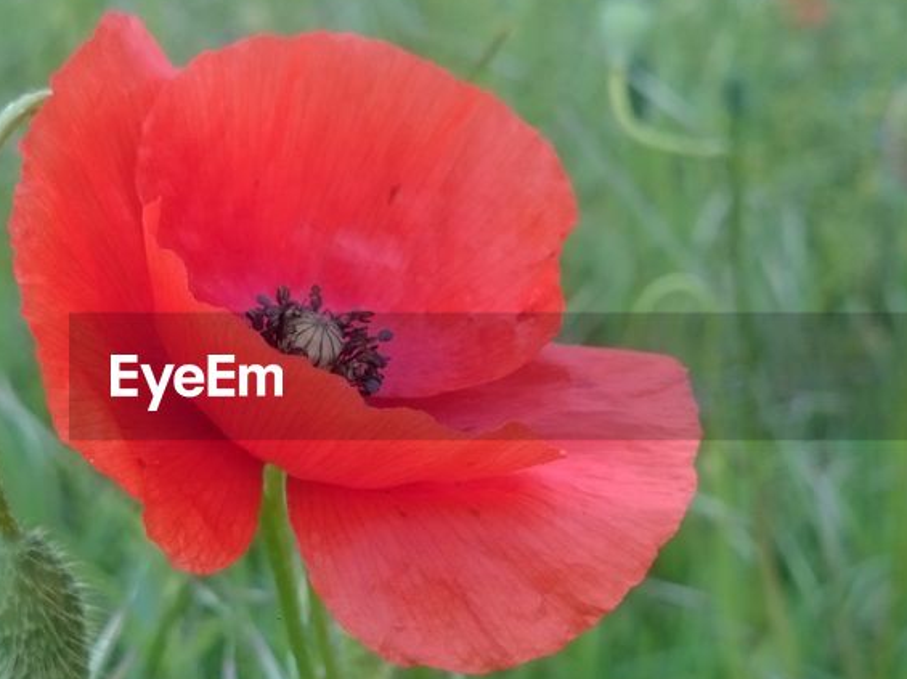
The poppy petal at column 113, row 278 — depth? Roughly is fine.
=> I'd estimate 7 inches.
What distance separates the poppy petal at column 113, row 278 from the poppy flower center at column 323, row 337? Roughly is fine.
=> About 1 inch, straight-line.
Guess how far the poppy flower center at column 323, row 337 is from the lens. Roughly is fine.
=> Roughly 8 inches from the viewpoint.
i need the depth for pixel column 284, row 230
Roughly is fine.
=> Estimated at 8 inches.
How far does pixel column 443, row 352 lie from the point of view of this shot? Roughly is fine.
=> Estimated at 8 inches.
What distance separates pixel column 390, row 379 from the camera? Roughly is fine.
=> 8 inches or so.
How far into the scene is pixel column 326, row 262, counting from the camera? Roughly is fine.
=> I'd estimate 8 inches.
